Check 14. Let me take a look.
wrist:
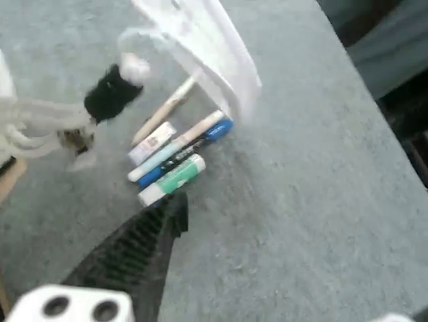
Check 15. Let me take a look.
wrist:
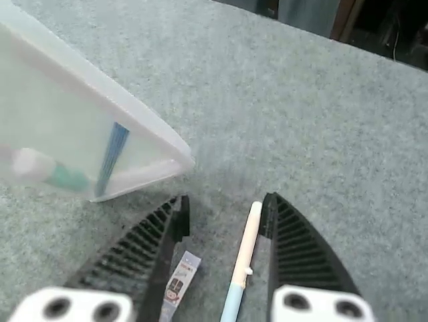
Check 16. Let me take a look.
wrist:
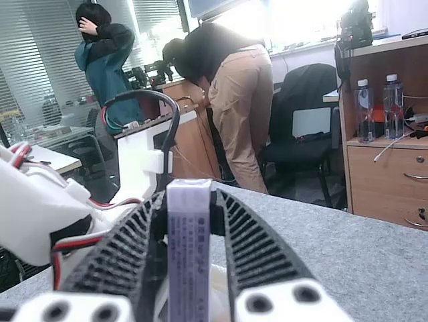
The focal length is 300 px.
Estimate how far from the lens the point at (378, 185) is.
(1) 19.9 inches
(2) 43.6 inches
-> (2) 43.6 inches
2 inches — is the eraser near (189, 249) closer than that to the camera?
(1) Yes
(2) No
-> (2) No
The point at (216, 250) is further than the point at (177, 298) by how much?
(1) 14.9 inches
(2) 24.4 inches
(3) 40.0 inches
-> (1) 14.9 inches
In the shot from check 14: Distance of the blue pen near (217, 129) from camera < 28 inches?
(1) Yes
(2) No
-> (1) Yes
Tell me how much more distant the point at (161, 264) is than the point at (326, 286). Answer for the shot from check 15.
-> 0.8 inches.
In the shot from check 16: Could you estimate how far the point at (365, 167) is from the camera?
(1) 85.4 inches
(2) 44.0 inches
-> (2) 44.0 inches
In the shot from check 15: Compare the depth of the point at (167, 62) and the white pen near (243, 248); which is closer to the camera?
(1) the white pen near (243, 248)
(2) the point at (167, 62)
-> (1) the white pen near (243, 248)
